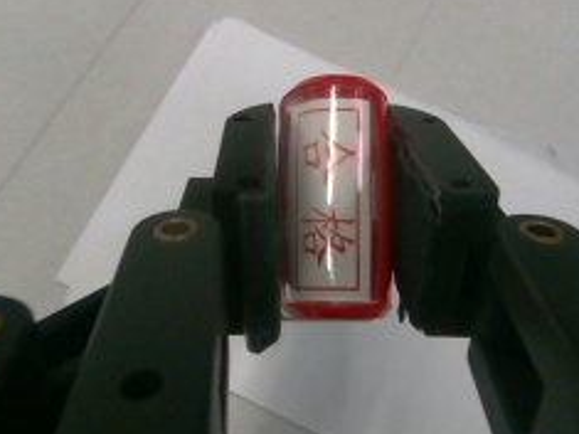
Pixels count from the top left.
Prompt: For this image, determine the depth of the surface at x=565, y=173.
Response: 0.182 meters.

Prompt: Camera-wise, the surface at x=390, y=250 or the surface at x=35, y=23, which is closer?
Response: The surface at x=390, y=250.

Prompt: Can you tell how far the surface at x=208, y=131 is from the camera?
Response: 0.174 meters.

Prompt: The surface at x=75, y=136 is it farther from camera than the surface at x=173, y=294? Answer yes or no.
Response: Yes.

Prompt: how far apart the surface at x=565, y=173 and the surface at x=390, y=250
Response: 0.111 meters.

Prompt: Let me check the distance from the surface at x=173, y=294 to the surface at x=208, y=131.
Response: 0.114 meters.

Prompt: What is the distance between the camera and the surface at x=131, y=171?
Response: 0.170 meters.

